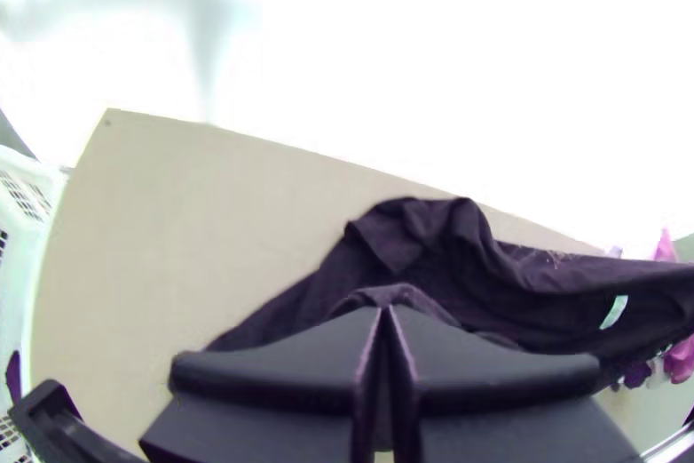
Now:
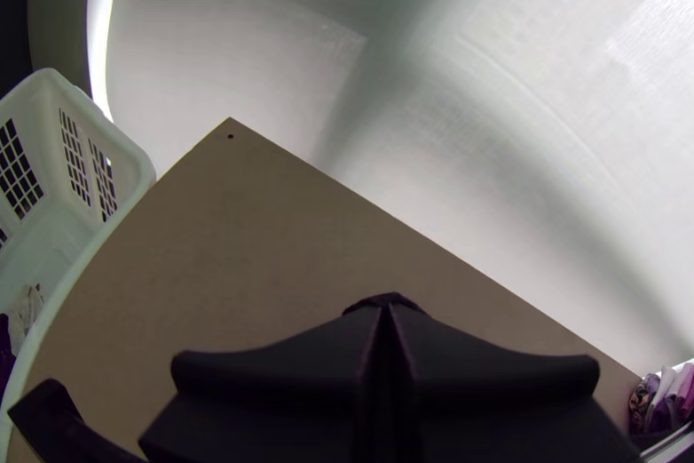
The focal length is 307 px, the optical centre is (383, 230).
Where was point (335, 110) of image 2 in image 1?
[185, 59]
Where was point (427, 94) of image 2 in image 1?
[248, 15]
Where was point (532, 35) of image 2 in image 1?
out of view
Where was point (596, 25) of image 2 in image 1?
out of view
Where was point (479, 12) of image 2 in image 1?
out of view
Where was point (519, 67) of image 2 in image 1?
out of view
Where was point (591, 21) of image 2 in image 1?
out of view
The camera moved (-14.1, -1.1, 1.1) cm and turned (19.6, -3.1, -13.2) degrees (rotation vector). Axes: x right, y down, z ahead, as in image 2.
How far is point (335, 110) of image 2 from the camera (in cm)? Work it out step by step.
Same point in image 1: (185, 59)
Lens distortion: too large to triangulate
Depth by eye ≈ 37.2 cm
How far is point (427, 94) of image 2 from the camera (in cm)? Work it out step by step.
Same point in image 1: (248, 15)
Lens distortion: too large to triangulate
Depth by eye ≈ 32.8 cm
